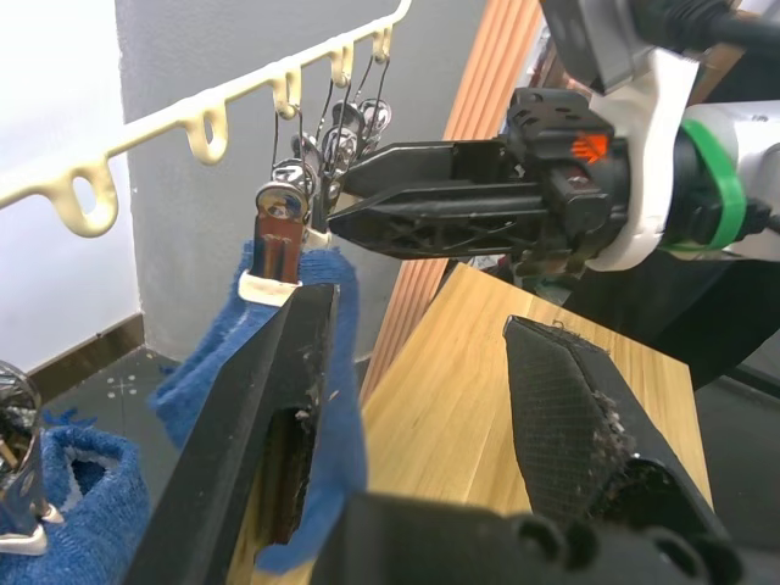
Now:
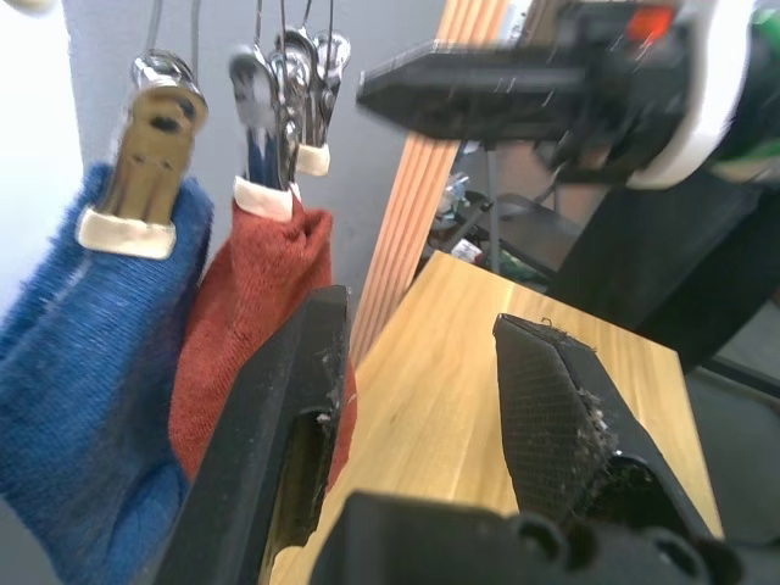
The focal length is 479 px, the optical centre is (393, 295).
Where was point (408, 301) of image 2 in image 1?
[432, 311]
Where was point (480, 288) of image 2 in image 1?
[500, 299]
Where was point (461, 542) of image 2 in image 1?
on the gripper
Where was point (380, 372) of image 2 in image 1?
[405, 378]
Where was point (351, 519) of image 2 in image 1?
on the gripper
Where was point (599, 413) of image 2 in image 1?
on the gripper
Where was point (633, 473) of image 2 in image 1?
on the gripper
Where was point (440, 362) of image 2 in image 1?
[460, 370]
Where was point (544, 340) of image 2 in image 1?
on the gripper
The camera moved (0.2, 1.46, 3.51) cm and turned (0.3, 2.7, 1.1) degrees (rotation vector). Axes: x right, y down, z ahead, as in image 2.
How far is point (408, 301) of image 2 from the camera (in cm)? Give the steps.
In image 1: (432, 311)
Lens distortion: small
Without the rotation = (432, 311) rotated by (-0.3, -2.7, -1.1) degrees = (410, 313)
Shift in y = 313 - 301 = 12 px
Pixels from centre = 313 - 295 = 18 px
Depth = (focal length * move down - pixels from centre * move ahead) / shift = (479 * 1.46 - 18 * 3.51) / 12 = (699.34 - 63.18) / 12 = 636.16 / 12 = 53.0 cm
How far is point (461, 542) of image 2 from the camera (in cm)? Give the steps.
In image 1: it moves with the camera, so can't triangulate
Depth by eye: about 4.7 cm
